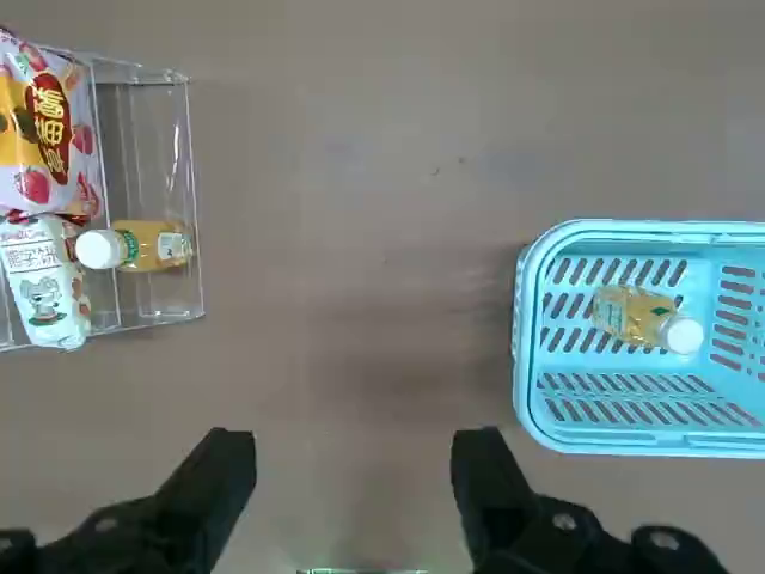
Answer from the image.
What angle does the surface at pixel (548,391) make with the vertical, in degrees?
5 deg

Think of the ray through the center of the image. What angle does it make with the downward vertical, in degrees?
10 deg

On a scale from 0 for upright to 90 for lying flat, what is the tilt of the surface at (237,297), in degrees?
90 deg

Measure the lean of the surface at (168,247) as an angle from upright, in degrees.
6 deg

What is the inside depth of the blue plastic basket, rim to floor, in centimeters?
18.2 cm

